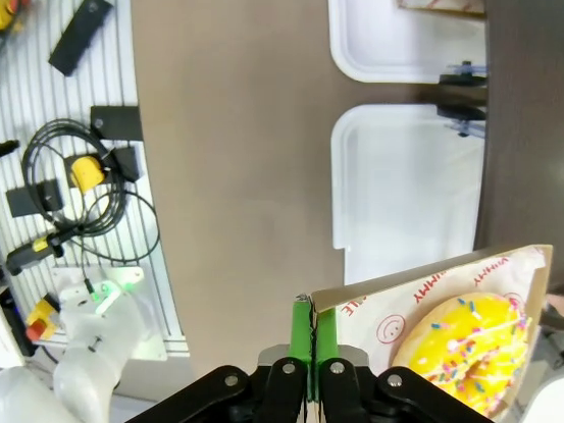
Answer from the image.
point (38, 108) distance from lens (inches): 22.8
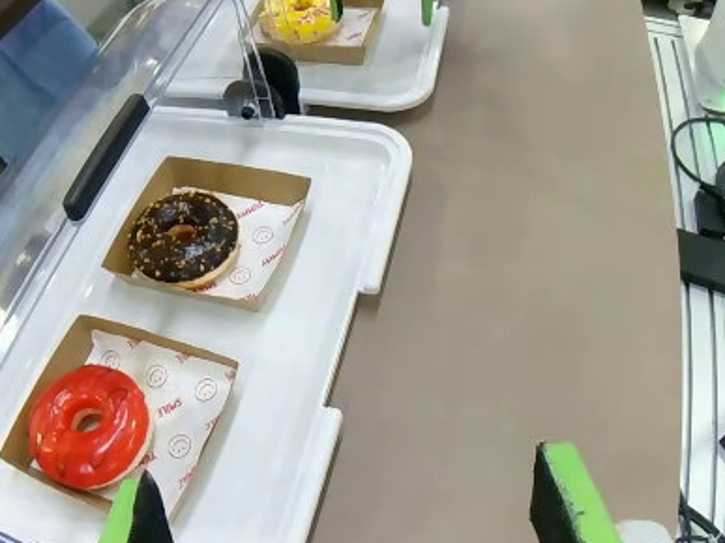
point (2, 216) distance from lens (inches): 13.7
